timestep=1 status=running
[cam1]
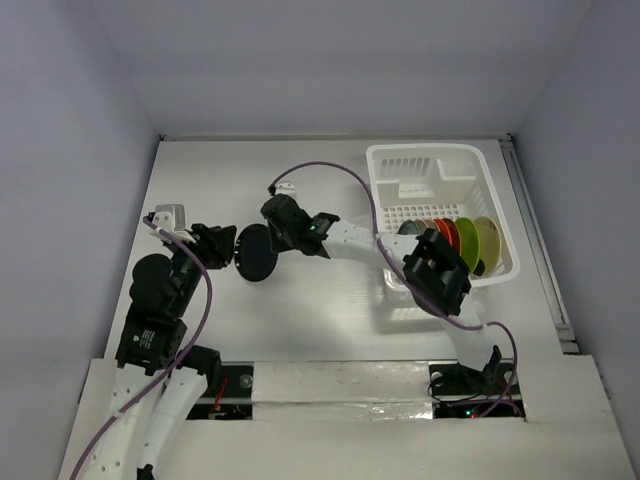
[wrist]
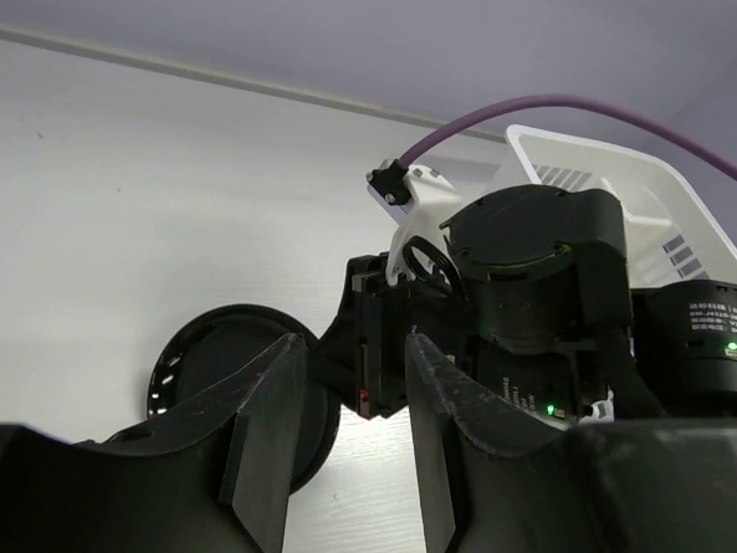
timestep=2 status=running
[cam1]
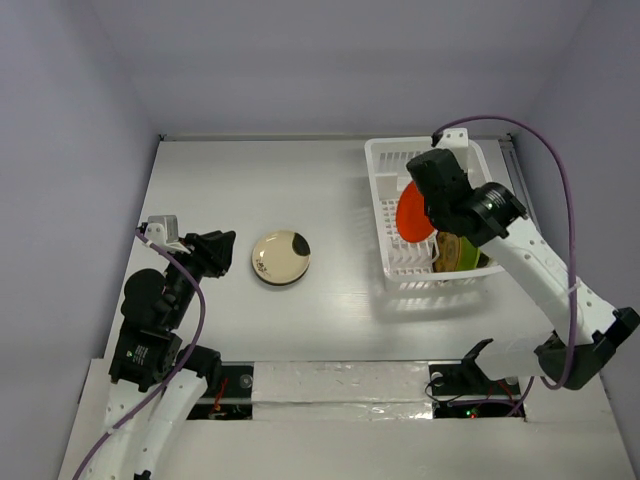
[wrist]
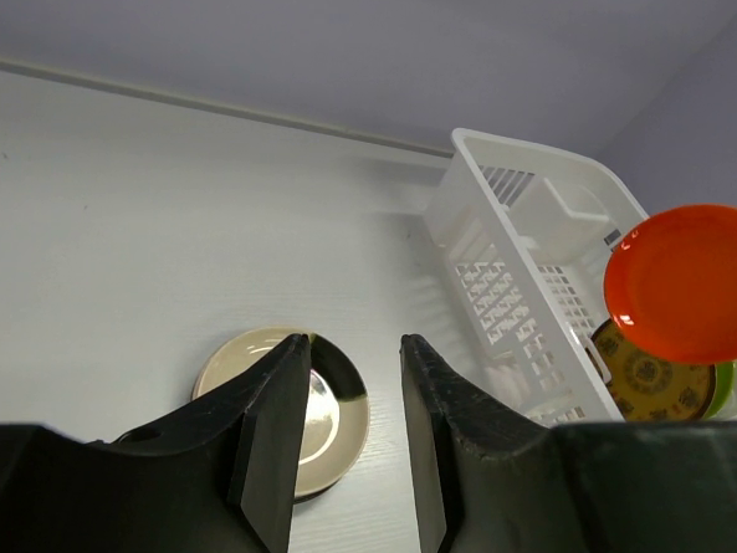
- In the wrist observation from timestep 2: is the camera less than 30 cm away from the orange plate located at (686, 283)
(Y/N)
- N.
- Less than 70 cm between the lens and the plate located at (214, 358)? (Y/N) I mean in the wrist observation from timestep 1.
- Y.
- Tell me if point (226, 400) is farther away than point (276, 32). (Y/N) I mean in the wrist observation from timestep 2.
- N.
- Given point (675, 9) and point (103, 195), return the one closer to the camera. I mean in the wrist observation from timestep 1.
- Looks like point (103, 195).
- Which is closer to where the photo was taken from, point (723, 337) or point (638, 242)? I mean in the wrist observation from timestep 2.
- Point (723, 337) is nearer.
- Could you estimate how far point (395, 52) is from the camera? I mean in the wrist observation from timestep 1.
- The depth is 68.5 cm.
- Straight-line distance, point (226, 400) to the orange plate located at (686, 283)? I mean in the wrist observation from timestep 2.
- Best guess: 47.2 cm.
